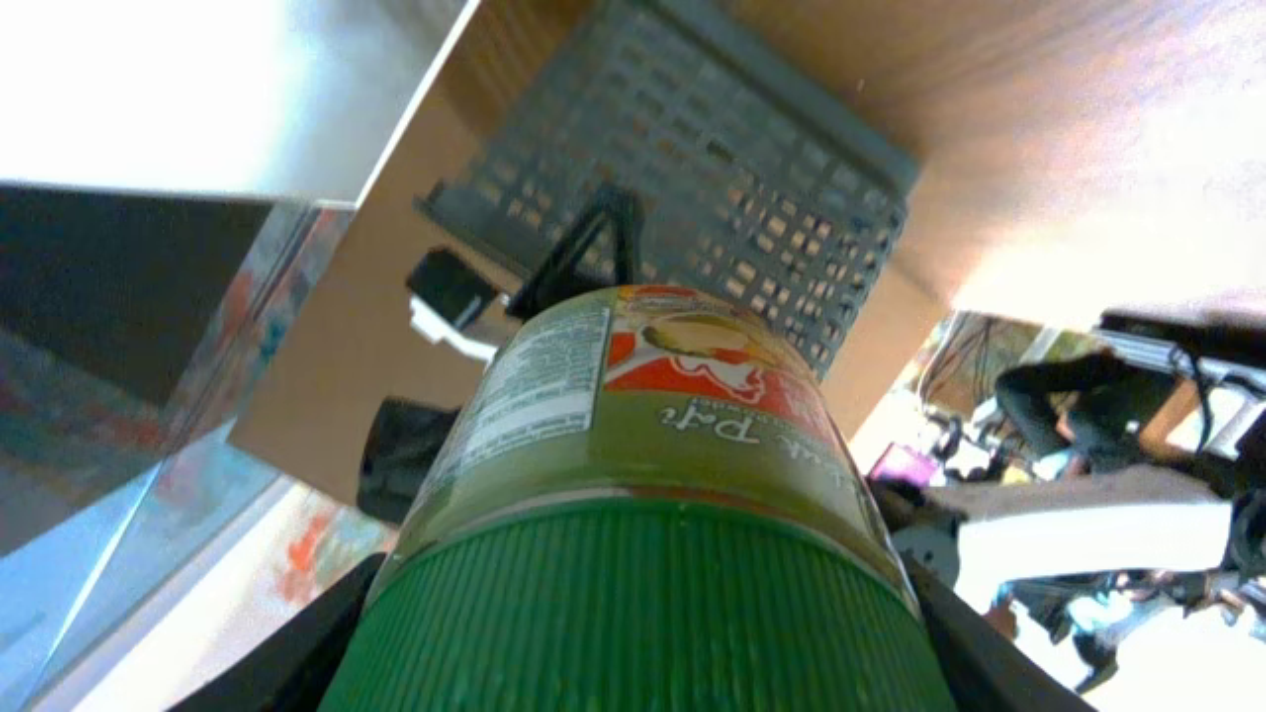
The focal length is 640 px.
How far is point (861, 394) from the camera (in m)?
0.985
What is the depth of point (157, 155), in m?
0.449
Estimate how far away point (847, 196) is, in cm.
57.7
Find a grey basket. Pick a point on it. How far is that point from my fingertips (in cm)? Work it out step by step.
Where the fingertips would meet: pixel (625, 589), depth ≈ 9.5 cm
Grey basket: pixel (665, 109), depth ≈ 54.3 cm
Forward = object depth − fingertip depth = 54.3 − 9.5 = 44.8 cm
Right of the fingertips ≈ 3.3 cm
Down from the fingertips ≈ -24.2 cm
Straight-line distance = √(forward² + right² + down²) = √(44.8² + 3.3² + (-24.2)²) = 51.0 cm
